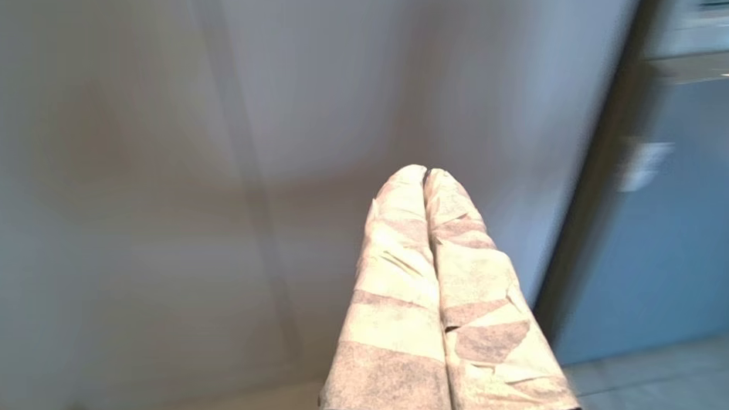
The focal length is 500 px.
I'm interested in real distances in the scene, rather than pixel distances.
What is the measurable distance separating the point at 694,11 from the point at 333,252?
0.642m

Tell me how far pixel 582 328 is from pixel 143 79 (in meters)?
0.963

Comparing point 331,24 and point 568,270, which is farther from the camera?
point 568,270

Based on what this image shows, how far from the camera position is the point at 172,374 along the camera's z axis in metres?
1.072

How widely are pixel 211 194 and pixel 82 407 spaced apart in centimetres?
66.3

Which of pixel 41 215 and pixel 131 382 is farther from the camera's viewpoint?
pixel 131 382

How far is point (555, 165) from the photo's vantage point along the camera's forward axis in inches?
33.35

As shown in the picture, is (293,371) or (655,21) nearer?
(655,21)

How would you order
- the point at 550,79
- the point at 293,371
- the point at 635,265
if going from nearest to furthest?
the point at 550,79 → the point at 635,265 → the point at 293,371

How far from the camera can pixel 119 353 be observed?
0.980 metres

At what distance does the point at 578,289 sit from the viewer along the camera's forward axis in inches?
38.38

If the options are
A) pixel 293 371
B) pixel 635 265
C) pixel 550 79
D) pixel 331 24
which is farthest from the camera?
pixel 293 371

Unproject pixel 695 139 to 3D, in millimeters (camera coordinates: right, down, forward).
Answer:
(482, -96, 735)

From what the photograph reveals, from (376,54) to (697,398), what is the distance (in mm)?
1096

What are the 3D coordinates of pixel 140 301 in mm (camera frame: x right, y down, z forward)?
(-388, 166, 891)

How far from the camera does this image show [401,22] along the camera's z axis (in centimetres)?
62.0

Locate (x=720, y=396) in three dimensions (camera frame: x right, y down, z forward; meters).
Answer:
(0.814, 0.438, 1.144)

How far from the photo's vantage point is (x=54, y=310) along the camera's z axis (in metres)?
0.857

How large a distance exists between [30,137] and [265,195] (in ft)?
0.986

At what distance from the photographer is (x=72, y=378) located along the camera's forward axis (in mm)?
1004

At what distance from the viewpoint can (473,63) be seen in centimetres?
67.9

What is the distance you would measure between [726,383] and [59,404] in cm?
146.9

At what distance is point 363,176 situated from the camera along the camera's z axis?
0.784 metres
